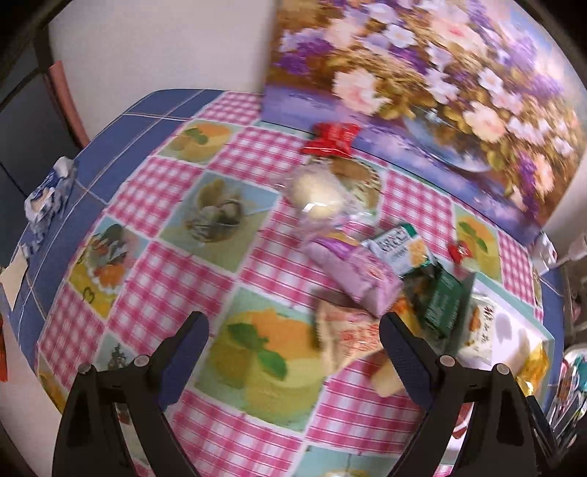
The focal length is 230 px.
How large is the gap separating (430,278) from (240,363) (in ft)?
0.78

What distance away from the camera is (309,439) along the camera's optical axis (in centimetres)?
15.8

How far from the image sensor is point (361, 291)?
7.36 inches

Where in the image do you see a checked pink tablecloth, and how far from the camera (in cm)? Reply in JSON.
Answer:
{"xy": [165, 264], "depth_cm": 22.7}

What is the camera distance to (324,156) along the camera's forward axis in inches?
12.45

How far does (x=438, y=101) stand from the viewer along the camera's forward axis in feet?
0.72

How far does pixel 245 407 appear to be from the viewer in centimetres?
17.0

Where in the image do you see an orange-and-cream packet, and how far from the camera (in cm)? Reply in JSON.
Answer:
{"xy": [349, 339], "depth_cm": 17.1}

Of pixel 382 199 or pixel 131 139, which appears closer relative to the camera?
pixel 382 199

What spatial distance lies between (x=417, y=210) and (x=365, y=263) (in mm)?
165

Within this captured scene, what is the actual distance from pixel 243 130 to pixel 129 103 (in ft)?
2.03

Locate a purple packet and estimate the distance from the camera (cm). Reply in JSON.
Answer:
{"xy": [352, 268], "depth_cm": 19.1}

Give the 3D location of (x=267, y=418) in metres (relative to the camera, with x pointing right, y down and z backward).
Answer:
(-0.023, 0.154, -0.166)

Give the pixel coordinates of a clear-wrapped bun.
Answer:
(317, 191)

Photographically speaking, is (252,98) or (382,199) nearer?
(382,199)

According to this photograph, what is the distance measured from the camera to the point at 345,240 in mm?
212

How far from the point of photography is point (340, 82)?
26.3cm

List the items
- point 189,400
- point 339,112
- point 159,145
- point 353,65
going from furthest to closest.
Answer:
1. point 159,145
2. point 339,112
3. point 353,65
4. point 189,400

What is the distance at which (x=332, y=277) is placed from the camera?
0.676 feet

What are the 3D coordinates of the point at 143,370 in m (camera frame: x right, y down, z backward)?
(-0.054, 0.043, -0.060)
